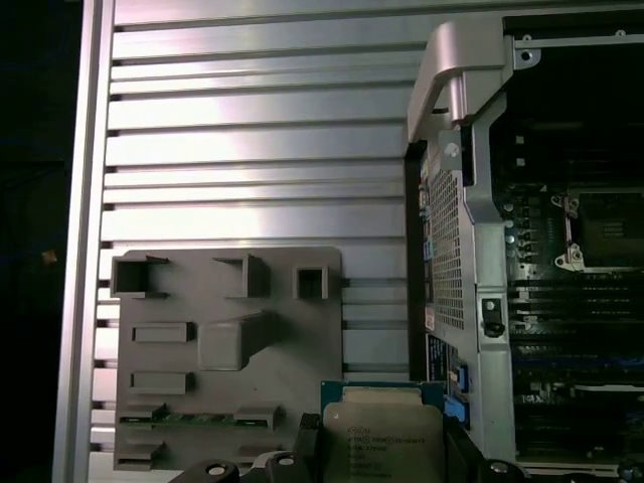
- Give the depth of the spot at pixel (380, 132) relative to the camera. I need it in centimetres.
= 39.2
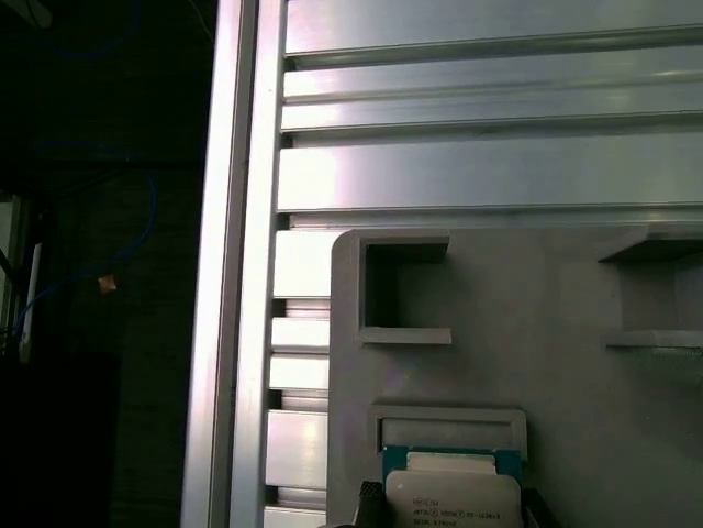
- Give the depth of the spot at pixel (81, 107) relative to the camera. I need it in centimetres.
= 112.9
